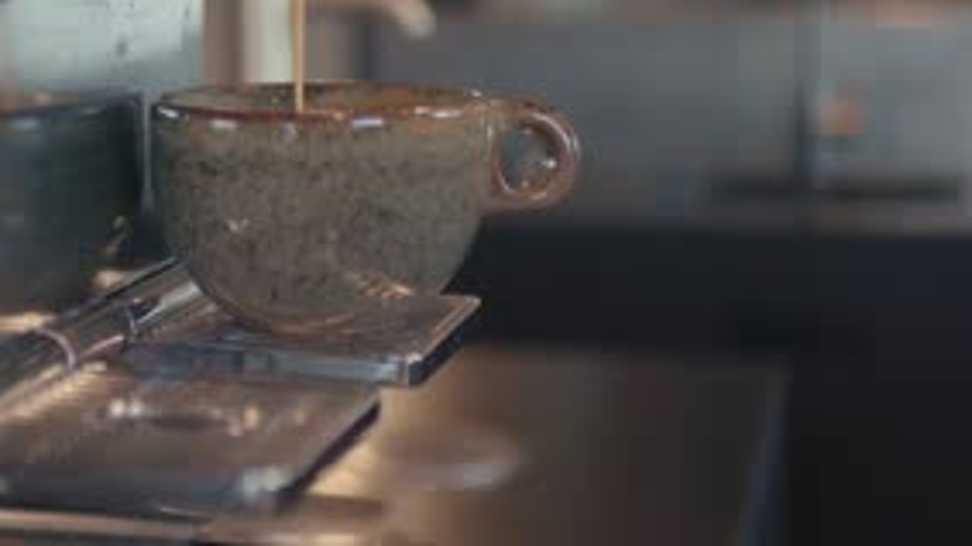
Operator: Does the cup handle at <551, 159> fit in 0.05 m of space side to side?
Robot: Yes.
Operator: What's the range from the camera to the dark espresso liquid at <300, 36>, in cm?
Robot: Roughly 76.0 cm.
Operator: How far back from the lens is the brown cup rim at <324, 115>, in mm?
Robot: The camera is 709 mm from the brown cup rim at <324, 115>.
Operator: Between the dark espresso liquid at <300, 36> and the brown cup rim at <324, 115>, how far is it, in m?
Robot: About 0.055 m.
